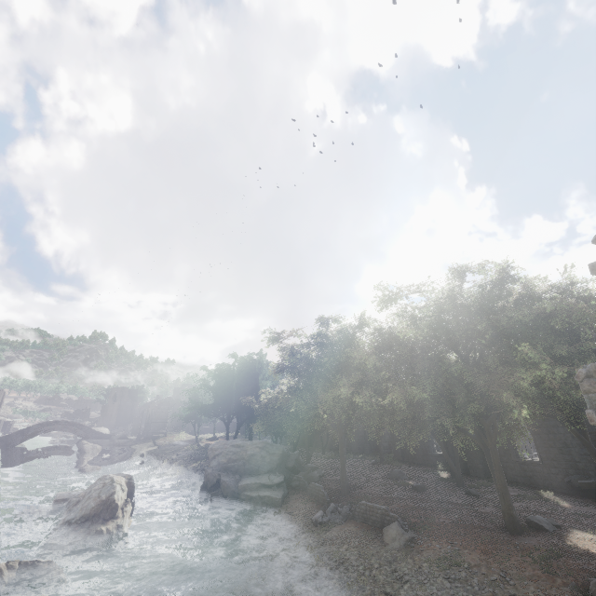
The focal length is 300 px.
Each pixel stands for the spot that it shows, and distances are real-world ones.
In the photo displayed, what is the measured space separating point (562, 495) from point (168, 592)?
23186 mm

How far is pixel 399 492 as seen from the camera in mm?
19031

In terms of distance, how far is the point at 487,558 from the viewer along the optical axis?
36.6 ft

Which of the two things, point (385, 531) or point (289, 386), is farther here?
point (289, 386)

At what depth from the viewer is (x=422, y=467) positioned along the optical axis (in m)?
28.7

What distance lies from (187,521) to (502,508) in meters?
18.6

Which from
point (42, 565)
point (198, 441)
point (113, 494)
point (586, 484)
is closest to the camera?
point (42, 565)

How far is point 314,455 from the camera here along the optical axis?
35438mm

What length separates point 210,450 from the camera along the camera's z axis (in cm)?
2642

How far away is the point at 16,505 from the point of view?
79.2ft

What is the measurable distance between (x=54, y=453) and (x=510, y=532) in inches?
2490

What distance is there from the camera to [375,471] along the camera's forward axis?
85.6 ft

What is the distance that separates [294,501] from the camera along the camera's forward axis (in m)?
20.1

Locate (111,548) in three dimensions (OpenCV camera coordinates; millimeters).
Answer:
(-9707, 13047, 15492)

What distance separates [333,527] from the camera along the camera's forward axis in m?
15.7

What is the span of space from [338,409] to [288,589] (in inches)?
329

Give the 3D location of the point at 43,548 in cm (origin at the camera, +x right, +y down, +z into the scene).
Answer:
(-1252, 1234, 1465)

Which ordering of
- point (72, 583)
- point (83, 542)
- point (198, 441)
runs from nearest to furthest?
point (72, 583), point (83, 542), point (198, 441)

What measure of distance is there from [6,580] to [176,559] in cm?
692

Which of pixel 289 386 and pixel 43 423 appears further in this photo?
pixel 43 423

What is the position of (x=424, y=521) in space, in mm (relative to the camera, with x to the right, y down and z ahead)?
(6123, 10823, 14461)

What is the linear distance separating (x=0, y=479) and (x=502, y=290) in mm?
48211

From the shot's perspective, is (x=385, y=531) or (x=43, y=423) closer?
(x=385, y=531)
